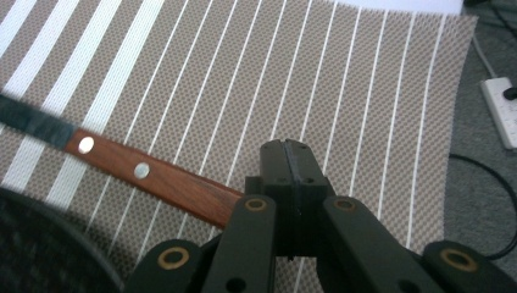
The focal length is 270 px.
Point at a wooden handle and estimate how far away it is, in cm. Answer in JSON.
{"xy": [194, 193], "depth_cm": 10.0}
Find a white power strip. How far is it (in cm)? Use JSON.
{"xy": [502, 106], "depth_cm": 81.1}
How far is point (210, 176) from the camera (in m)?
0.114
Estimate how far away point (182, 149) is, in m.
0.118
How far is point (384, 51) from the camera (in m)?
0.128
